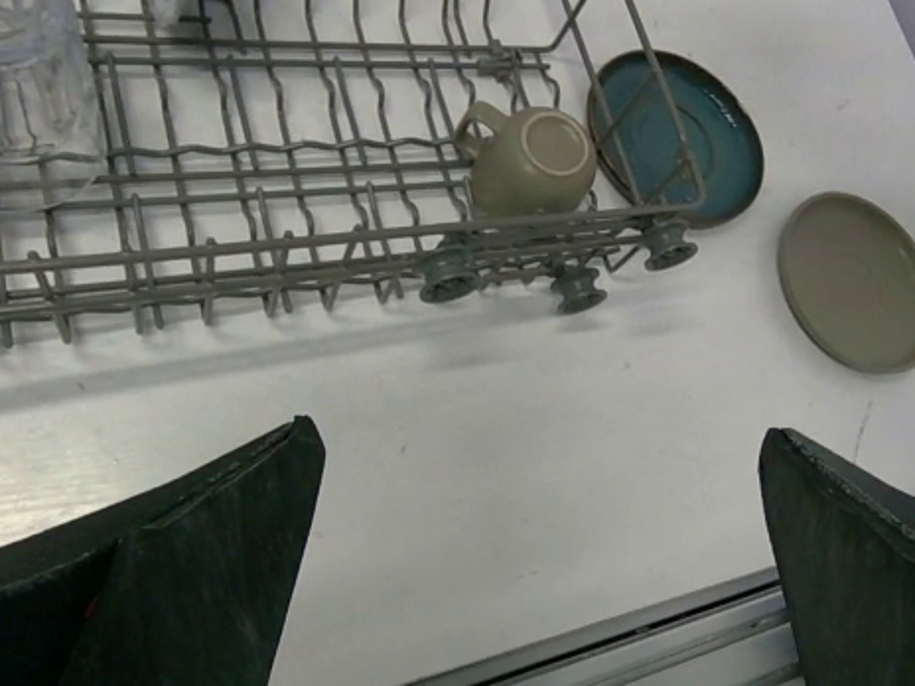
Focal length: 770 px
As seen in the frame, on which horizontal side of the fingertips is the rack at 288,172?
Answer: left
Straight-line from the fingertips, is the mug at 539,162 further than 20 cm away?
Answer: Yes.
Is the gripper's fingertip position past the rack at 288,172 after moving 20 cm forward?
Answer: No.
